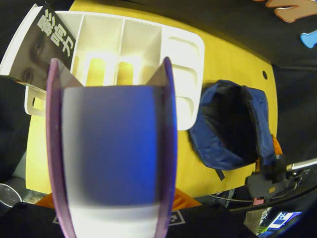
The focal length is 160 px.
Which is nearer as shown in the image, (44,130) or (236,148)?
(44,130)

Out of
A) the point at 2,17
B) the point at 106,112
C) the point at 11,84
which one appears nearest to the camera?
the point at 106,112

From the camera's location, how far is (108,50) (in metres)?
0.382

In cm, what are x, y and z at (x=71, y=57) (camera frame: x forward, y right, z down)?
(30.0, -19.4, -16.0)

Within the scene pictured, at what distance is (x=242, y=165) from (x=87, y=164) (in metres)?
0.572

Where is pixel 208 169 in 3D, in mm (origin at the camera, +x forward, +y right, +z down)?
(590, 209, 225)

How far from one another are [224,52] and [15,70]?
2.402 ft

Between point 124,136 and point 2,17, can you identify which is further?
point 2,17

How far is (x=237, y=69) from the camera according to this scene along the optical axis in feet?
2.114

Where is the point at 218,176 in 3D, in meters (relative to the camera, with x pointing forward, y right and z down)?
(0.615, 0.273, 0.276)

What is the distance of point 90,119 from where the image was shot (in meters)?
0.063

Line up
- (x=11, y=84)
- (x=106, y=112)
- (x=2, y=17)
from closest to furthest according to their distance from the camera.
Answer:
1. (x=106, y=112)
2. (x=2, y=17)
3. (x=11, y=84)

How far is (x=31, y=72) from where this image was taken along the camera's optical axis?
0.579ft

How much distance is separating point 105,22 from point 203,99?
0.365 meters

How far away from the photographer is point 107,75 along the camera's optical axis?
0.424 metres

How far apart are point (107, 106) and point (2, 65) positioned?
20.8 cm

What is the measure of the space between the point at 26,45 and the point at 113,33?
20.7 cm

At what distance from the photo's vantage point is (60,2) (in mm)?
351

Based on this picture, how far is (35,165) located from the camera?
13.15 inches

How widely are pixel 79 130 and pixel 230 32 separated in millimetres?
709

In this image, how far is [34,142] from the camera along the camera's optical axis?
1.091 feet

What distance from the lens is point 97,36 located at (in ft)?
0.999
